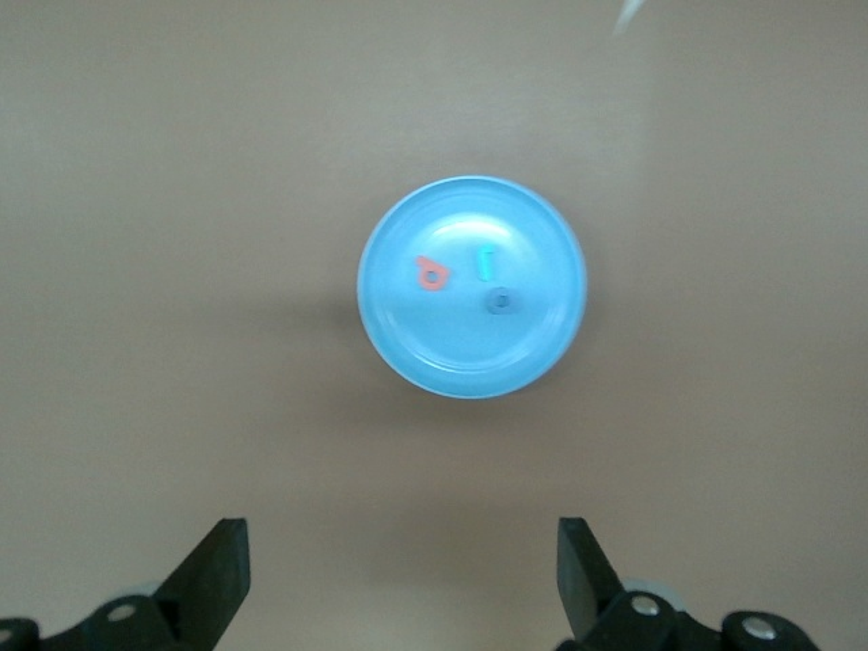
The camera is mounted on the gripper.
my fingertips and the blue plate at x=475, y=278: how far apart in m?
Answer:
0.331 m.
